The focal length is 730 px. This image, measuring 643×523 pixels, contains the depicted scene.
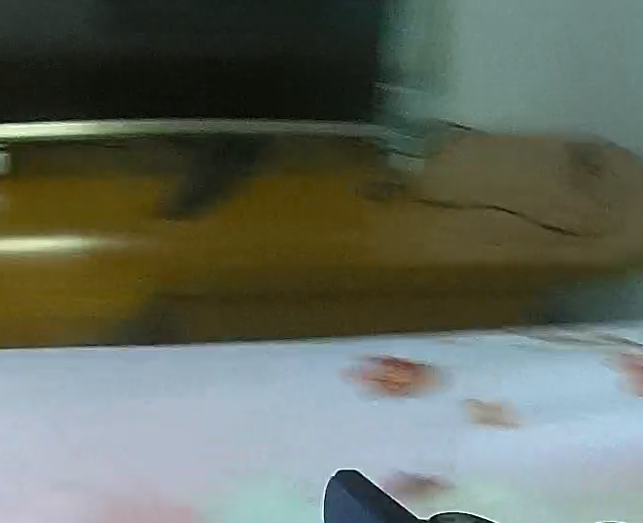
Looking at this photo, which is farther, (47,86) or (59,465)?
(47,86)

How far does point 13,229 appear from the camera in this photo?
566 mm

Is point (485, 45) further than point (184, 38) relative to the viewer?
Yes

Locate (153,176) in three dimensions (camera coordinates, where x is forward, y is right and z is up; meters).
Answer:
(0.678, -0.158, 0.081)

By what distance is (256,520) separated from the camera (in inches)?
8.00

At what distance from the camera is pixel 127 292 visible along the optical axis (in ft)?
1.768

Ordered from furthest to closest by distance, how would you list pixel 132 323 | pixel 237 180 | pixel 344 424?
pixel 237 180, pixel 132 323, pixel 344 424

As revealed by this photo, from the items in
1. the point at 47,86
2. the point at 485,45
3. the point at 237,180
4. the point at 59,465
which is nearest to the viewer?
the point at 59,465

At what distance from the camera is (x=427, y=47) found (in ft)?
2.712

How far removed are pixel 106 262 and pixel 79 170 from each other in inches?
6.89

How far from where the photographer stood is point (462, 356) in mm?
308

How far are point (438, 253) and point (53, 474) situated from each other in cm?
44.1

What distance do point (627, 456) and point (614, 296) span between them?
0.451m

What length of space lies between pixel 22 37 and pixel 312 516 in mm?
530

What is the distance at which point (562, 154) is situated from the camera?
935 millimetres

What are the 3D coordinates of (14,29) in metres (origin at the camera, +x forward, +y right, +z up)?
(0.577, -0.260, 0.209)

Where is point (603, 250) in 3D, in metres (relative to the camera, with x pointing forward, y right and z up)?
(0.659, 0.271, 0.013)

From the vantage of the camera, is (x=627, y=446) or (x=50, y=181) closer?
(x=627, y=446)

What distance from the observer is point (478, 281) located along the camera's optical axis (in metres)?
0.611

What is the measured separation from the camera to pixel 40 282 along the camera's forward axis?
1.729 feet

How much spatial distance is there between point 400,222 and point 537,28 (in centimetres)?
48.8

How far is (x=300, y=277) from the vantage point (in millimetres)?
571
